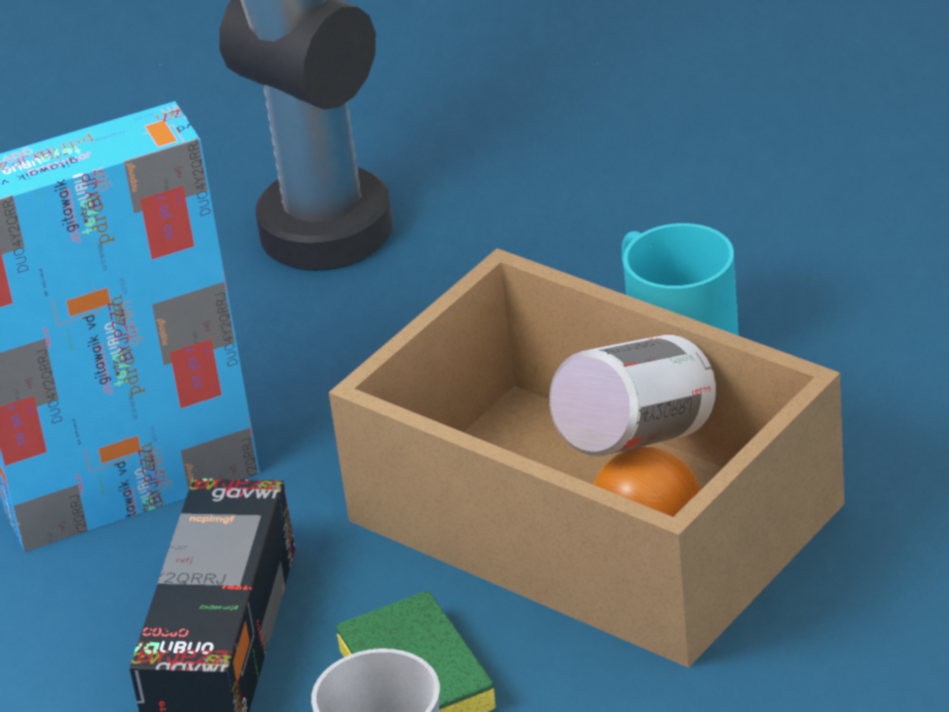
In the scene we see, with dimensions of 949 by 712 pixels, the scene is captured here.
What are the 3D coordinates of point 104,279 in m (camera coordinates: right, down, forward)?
(-0.260, -0.054, 2.241)

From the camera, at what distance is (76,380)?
227.9 cm

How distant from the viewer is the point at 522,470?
7.141ft

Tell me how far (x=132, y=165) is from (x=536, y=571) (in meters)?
0.40

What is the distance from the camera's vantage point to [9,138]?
2.79m

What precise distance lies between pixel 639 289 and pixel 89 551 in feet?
1.48

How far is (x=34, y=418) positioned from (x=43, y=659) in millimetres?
172

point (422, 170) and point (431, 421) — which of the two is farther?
point (422, 170)

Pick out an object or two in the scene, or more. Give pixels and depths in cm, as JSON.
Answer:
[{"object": "sponge", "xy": [428, 641], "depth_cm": 219.0}]

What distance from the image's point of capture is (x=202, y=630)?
215.8 cm

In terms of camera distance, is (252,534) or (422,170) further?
(422,170)

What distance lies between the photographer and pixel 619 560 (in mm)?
2163

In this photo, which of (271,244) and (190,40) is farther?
(190,40)

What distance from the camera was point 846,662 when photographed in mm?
2170

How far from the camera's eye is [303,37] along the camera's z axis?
246.3 centimetres

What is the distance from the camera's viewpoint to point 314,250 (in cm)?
257.5

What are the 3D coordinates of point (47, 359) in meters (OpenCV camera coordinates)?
(-0.302, 0.002, 2.259)

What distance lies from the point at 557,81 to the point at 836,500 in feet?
2.06
